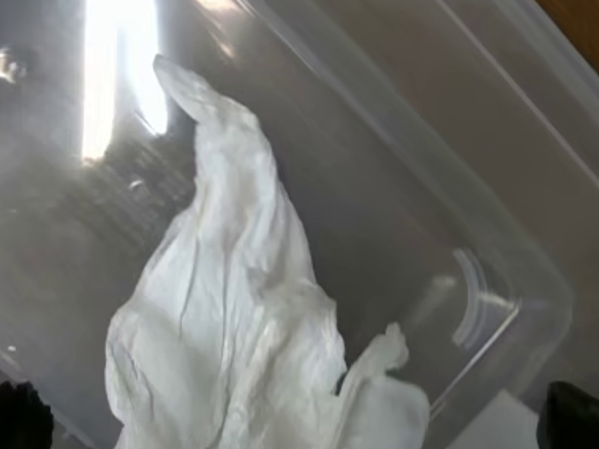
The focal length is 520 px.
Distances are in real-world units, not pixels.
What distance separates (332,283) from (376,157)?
0.053m

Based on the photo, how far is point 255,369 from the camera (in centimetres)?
18.0

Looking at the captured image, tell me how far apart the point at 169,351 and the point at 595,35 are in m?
0.216

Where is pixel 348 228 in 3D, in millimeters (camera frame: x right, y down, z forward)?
(19, 2, 203)

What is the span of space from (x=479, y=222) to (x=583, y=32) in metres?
0.094

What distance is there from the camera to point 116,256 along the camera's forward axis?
193mm

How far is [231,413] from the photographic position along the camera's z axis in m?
0.175

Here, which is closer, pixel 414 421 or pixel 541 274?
pixel 414 421

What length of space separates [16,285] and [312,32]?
0.148 meters

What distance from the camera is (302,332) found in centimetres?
18.7

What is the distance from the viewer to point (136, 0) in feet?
0.627

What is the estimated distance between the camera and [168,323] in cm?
18.3

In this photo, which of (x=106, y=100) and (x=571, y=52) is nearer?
(x=106, y=100)

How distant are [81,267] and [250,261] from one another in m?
0.065

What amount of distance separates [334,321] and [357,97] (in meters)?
0.088

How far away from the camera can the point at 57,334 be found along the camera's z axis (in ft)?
0.628

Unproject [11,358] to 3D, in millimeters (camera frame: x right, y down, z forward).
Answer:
(-108, 50, 189)

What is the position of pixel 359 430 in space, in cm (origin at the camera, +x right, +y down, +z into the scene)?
(2.2, 7.5, 18.7)

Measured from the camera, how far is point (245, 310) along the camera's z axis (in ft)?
0.602

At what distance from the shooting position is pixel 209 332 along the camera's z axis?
18.4cm
